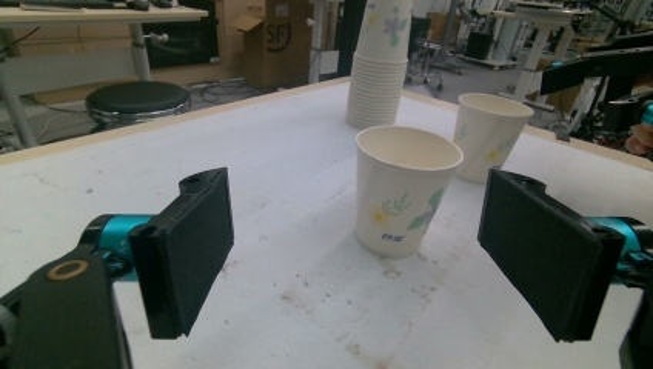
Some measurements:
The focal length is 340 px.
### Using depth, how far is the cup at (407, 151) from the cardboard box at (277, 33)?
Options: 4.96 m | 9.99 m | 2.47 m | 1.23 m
2.47 m

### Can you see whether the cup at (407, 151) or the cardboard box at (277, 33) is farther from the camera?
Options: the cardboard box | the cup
the cardboard box

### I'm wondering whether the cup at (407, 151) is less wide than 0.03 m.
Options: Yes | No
No

